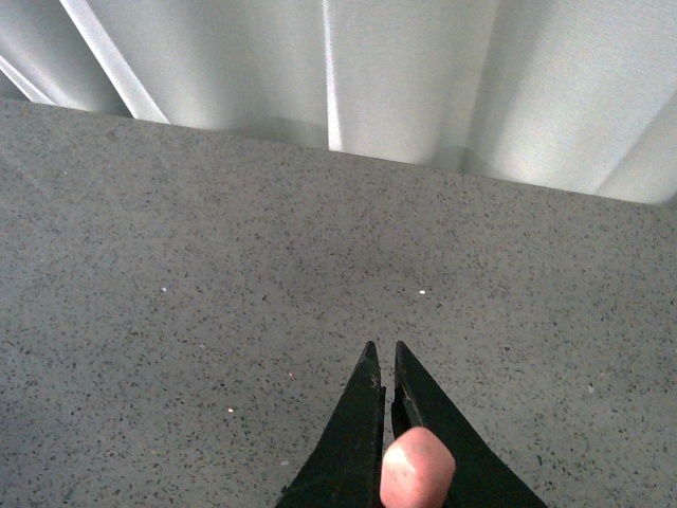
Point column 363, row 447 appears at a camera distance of 0.066 metres.
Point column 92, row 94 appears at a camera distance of 0.415 metres.
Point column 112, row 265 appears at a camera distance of 0.334 metres.
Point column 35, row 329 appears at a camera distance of 0.312 metres.
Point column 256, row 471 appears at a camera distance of 0.256 metres.
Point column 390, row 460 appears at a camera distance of 0.064 metres.
